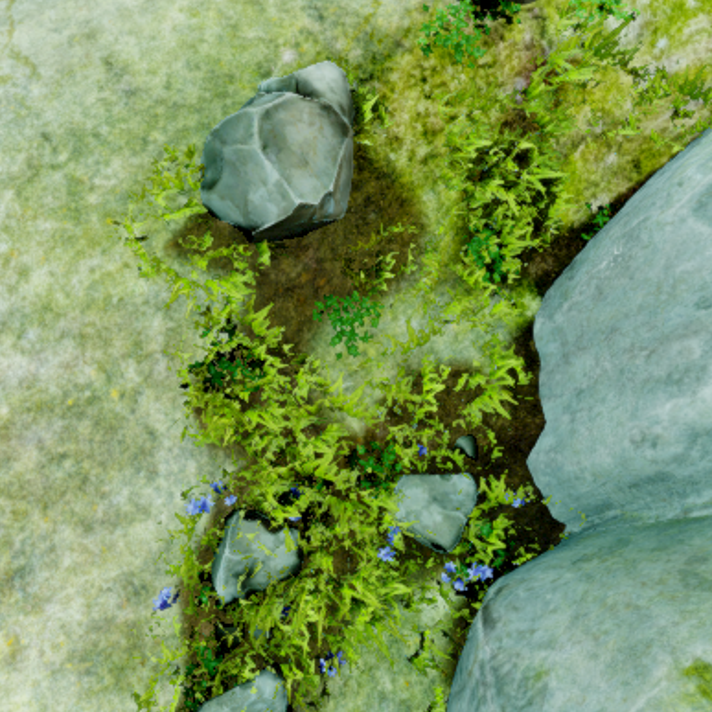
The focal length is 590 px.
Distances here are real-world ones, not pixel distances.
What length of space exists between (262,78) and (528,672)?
4423mm

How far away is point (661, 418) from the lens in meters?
3.97

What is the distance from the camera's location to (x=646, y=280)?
415 centimetres

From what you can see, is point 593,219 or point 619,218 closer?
point 619,218

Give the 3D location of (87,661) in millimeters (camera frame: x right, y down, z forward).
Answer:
(-1799, 1987, 4204)

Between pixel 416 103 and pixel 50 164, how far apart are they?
2.98 meters

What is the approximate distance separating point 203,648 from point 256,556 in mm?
702

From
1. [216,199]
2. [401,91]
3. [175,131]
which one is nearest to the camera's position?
[216,199]

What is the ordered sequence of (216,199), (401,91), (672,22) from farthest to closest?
(672,22) → (401,91) → (216,199)

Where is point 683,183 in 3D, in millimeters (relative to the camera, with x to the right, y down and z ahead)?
(2305, -1242, 4100)

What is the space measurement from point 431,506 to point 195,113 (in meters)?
3.59

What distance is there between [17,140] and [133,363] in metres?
1.90

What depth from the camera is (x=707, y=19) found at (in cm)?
513

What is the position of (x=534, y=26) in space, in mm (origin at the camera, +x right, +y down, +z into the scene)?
(1595, -2954, 4940)

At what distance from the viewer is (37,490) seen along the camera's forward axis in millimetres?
4198

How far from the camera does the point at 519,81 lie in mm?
4990

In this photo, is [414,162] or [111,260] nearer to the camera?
[111,260]

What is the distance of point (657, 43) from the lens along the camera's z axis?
517 centimetres

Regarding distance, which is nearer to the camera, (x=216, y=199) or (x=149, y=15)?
(x=216, y=199)

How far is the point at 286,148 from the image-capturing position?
3.71 meters

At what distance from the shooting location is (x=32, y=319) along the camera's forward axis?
4148 mm

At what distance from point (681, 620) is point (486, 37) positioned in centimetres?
442

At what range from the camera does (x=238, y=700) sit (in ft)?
14.0
